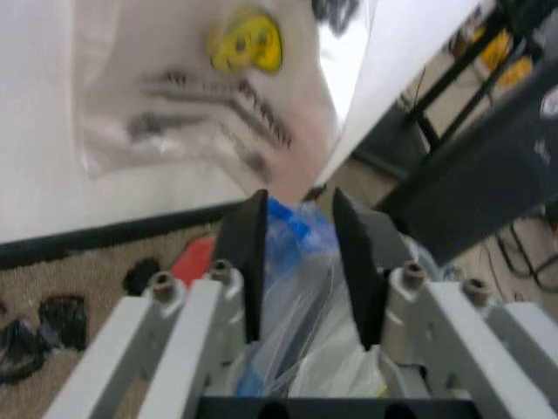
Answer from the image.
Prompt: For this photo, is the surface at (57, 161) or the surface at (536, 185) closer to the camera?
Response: surface at (57, 161)

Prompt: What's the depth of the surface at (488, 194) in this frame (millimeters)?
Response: 692

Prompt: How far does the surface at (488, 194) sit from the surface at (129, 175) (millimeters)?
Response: 786

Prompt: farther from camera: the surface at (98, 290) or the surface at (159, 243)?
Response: surface at (159, 243)

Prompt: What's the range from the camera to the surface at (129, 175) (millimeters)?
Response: 404

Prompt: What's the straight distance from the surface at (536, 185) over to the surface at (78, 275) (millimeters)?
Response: 936

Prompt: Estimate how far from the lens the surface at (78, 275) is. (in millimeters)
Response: 462

